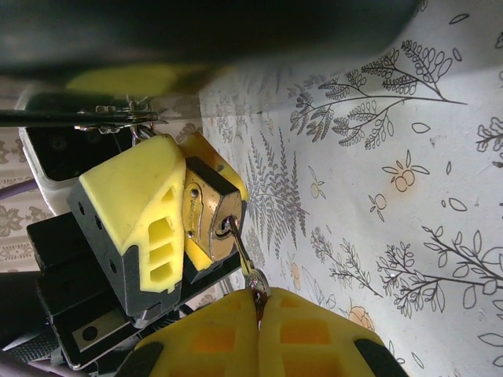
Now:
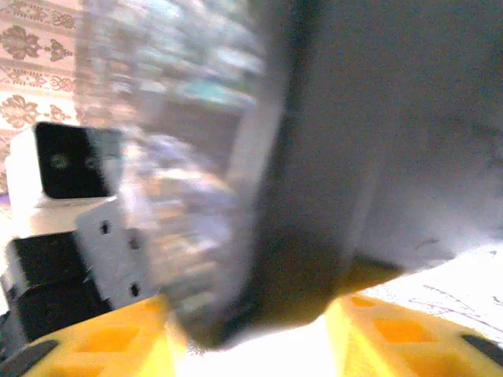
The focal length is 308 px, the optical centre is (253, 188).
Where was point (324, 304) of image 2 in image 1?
moved
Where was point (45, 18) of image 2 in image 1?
out of view
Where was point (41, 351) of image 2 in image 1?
on the gripper
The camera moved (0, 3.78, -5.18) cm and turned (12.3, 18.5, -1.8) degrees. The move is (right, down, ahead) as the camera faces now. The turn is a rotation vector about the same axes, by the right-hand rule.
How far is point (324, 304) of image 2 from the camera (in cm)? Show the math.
Match in image 1: it moved, so can't triangulate
Depth ≈ 7.3 cm
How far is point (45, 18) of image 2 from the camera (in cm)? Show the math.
Match in image 1: out of view, so can't triangulate
Depth ≈ 64.8 cm
